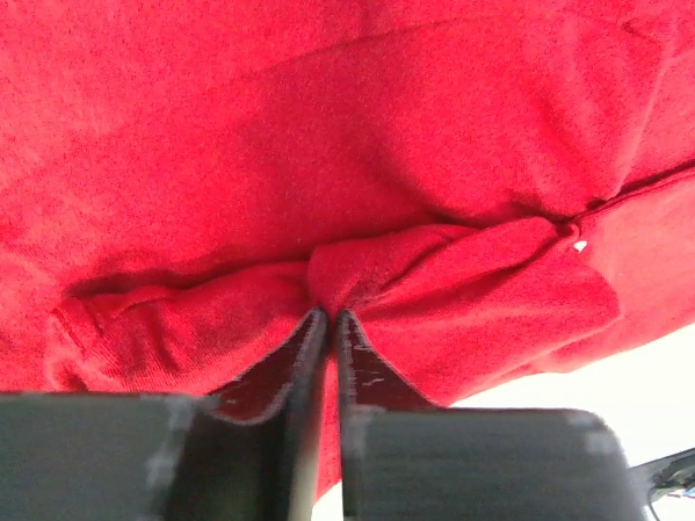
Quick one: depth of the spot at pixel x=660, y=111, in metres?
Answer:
About 0.15 m.
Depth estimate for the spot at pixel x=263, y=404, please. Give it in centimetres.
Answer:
7 cm, roughly.
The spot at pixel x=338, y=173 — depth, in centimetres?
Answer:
About 13 cm.
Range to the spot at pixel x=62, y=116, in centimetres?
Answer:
That's 10 cm.
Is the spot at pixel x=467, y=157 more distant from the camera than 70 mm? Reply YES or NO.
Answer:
YES
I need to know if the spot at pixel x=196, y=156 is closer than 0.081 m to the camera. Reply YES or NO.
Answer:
NO
